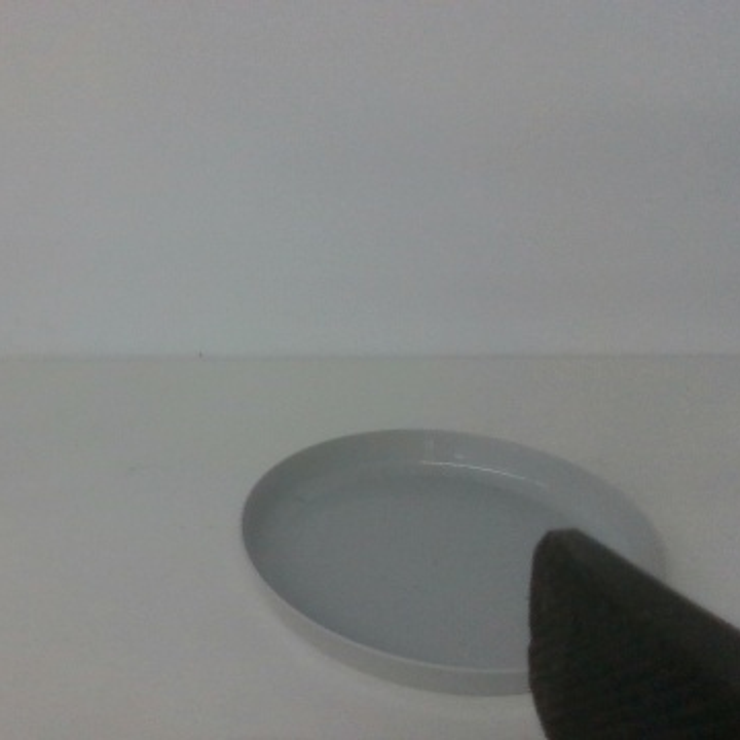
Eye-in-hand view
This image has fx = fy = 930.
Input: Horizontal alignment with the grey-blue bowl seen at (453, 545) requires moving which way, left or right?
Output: right
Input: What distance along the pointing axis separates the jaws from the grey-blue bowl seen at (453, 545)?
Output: roughly 26.8cm
